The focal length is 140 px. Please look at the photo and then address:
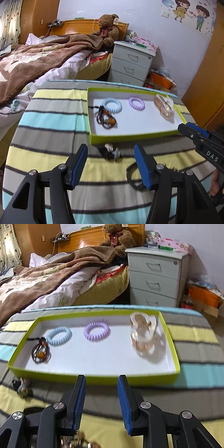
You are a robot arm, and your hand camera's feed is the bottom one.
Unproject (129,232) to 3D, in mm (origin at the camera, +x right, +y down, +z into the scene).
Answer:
(167, -865, 905)

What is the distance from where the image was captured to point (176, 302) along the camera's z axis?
0.88m

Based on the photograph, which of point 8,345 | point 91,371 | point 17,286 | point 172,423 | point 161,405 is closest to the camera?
point 172,423

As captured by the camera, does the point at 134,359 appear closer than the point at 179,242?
Yes

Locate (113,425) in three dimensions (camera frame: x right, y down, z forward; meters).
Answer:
(0.004, 0.111, 0.147)

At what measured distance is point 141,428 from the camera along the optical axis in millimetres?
63

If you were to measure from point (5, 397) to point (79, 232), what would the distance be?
1952 millimetres

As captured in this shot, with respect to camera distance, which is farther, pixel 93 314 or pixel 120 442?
pixel 93 314

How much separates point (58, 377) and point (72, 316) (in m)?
0.15

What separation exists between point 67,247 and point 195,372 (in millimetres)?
2168

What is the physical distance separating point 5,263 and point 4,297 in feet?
6.28

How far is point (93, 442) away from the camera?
0.13 metres

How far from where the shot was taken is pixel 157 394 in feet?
0.57

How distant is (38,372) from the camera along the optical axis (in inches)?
6.98

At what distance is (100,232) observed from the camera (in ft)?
4.17

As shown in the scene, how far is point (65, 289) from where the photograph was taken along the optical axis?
647 mm

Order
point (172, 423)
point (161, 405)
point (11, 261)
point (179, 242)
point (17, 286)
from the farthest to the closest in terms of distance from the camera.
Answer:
point (11, 261)
point (17, 286)
point (179, 242)
point (161, 405)
point (172, 423)

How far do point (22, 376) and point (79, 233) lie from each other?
6.270 feet

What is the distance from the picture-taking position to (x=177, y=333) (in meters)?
0.27

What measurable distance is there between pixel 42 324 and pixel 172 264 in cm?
80.6

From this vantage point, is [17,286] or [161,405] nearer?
[161,405]

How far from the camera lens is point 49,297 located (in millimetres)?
592

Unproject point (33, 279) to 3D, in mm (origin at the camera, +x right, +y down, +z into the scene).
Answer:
(-685, -523, 1020)
